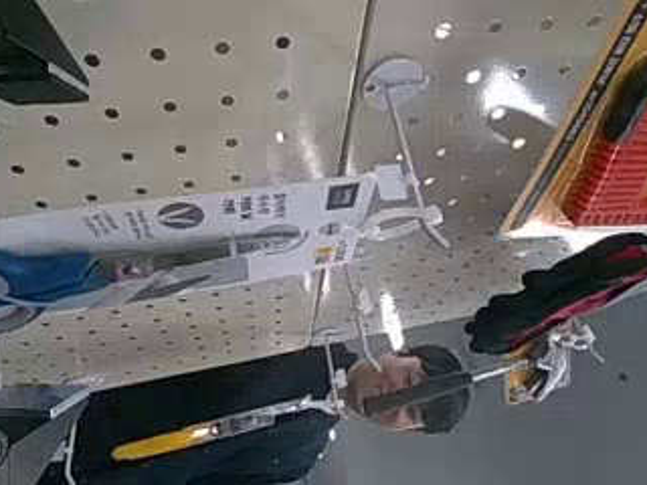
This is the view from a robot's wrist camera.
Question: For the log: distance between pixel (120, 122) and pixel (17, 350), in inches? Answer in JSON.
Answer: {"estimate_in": 11.2}

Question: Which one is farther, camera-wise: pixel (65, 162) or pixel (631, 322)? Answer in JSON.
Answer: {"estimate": "pixel (631, 322)"}

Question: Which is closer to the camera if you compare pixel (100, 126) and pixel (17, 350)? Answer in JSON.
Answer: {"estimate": "pixel (100, 126)"}

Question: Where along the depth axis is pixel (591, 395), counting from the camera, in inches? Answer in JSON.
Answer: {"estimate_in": 68.3}

